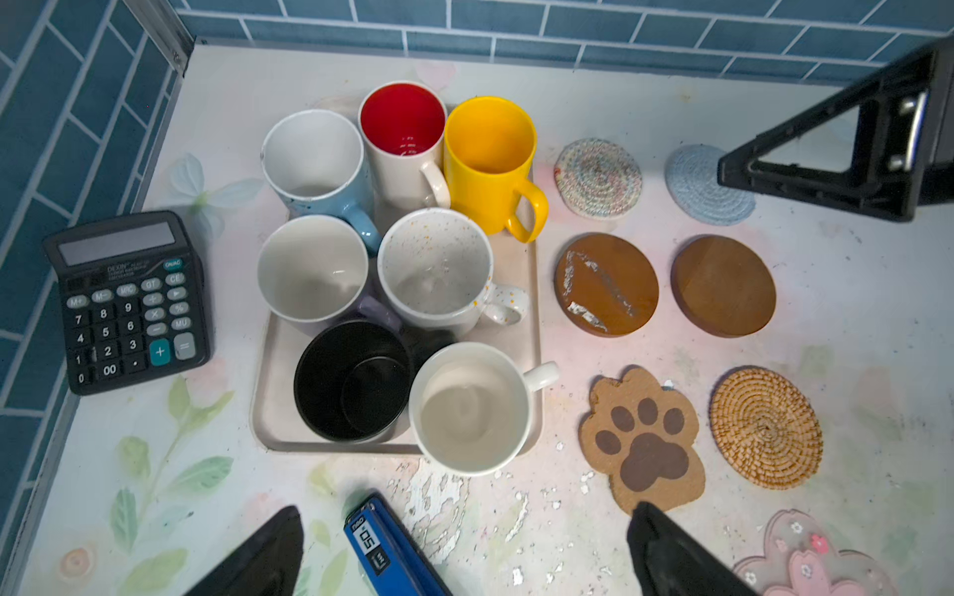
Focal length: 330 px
**Question:** Work out where to send the fingers, relative to themselves, to reach the light blue mug at (315, 166).
(A) 14.1 cm to the right; 7.0 cm up; 29.5 cm forward
(B) 14.1 cm to the left; 7.0 cm up; 29.5 cm forward
(C) 14.1 cm to the right; 7.0 cm down; 29.5 cm forward
(D) 14.1 cm to the left; 7.0 cm down; 29.5 cm forward
**Answer:** (B) 14.1 cm to the left; 7.0 cm up; 29.5 cm forward

**Question:** Could you tell me the side and height adjustment to line the gripper up with the yellow mug at (490, 154)?
(A) 3.1 cm to the left; 8.0 cm up
(B) 3.1 cm to the right; 8.0 cm down
(C) 3.1 cm to the right; 8.0 cm up
(D) 3.1 cm to the left; 8.0 cm down
**Answer:** (C) 3.1 cm to the right; 8.0 cm up

**Question:** The shallow beige plastic tray at (273, 393) sits on which side of the fingers, left or right?
(A) left
(B) right
**Answer:** (A) left

**Question:** In which direction and by how much should the end effector translate sideways to align with the white woven round coaster at (599, 177)?
(A) 16.9 cm to the left
(B) 16.9 cm to the right
**Answer:** (B) 16.9 cm to the right

**Question:** Is the tan paw-shaped coaster at (642, 439) rightward of where the gripper currently is?
(A) Yes
(B) No
**Answer:** (A) Yes

**Question:** Ignoring left-right and up-down, how far ahead of the fingers along the tool axis is the plain brown wooden disc at (723, 286)?
(A) 13.9 cm
(B) 28.0 cm
**Answer:** (B) 28.0 cm

